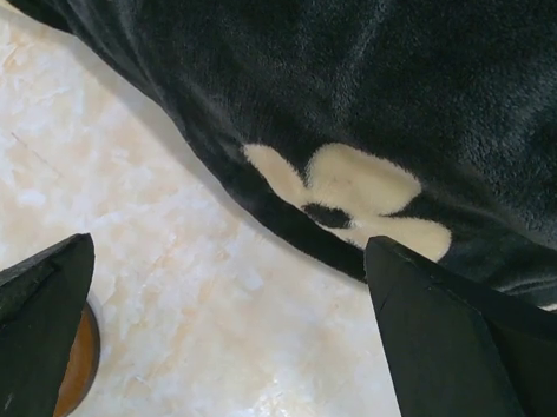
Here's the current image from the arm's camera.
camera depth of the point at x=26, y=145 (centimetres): 36.1
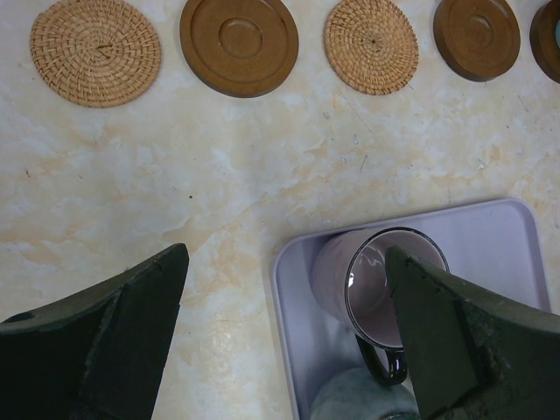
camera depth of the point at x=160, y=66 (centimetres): 30.1
